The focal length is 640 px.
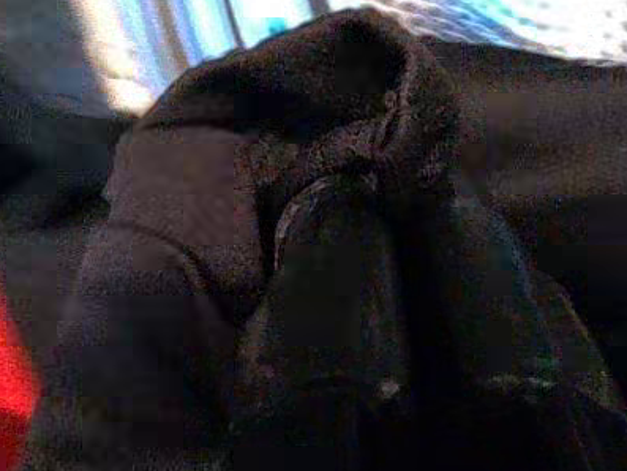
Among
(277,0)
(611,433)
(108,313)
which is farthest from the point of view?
(277,0)

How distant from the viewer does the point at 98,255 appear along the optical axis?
8.9 centimetres

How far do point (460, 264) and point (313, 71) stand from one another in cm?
3.6

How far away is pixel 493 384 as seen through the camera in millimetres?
58

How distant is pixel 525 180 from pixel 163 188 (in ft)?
0.174

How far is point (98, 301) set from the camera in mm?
83

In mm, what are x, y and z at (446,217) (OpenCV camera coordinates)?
(15, -2, 75)

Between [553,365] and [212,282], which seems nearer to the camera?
[553,365]

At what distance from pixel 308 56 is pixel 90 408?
53 mm

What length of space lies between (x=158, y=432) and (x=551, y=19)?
1.366ft

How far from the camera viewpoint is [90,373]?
0.075m

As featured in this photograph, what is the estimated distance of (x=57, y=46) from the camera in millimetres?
408

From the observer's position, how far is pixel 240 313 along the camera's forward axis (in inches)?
3.35

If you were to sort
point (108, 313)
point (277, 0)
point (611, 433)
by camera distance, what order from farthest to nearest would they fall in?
point (277, 0) > point (108, 313) > point (611, 433)

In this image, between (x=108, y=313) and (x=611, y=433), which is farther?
(x=108, y=313)

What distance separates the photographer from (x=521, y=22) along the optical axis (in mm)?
421

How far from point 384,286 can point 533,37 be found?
403 mm

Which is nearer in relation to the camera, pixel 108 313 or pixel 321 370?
pixel 321 370

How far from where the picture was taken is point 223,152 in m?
0.098

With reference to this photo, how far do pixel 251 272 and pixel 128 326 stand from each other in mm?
17

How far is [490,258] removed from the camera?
0.224 feet

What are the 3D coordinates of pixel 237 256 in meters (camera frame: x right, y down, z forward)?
(-0.010, 0.003, 0.087)

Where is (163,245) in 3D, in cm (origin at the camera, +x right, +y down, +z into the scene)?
(-2.1, 0.1, 8.8)
